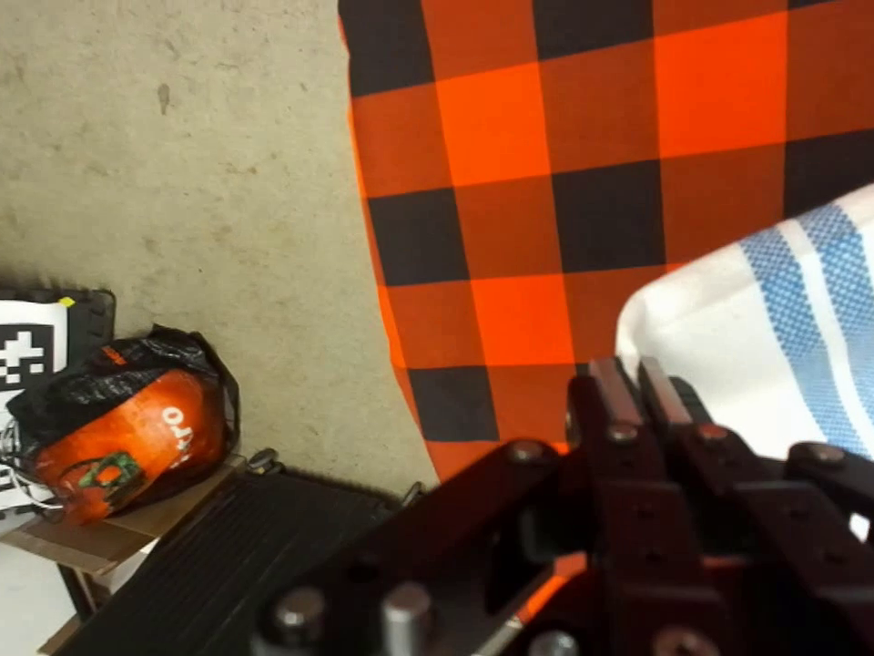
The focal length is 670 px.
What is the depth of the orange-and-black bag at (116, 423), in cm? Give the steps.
Real size ≈ 31.2 cm
Edge pixels: (81, 362), (161, 500)
Size in the image = √((161 − 81)² + (500 − 362)²) = 160 px
Distance from the camera = focal length × real size / size in the image = 670 × 31.2 / 160 = 130.7 cm
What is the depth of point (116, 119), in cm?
124.1
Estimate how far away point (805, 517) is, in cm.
9.8
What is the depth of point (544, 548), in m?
0.123
